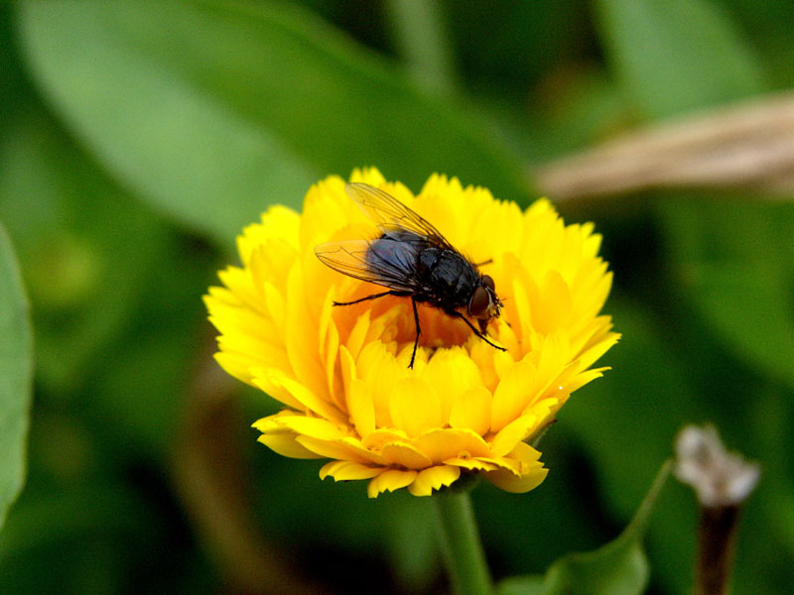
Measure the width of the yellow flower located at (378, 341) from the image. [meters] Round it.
0.02
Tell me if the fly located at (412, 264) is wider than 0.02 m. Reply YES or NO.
NO
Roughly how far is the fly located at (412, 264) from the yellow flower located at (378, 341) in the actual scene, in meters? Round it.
0.01
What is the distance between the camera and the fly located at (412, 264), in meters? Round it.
0.09
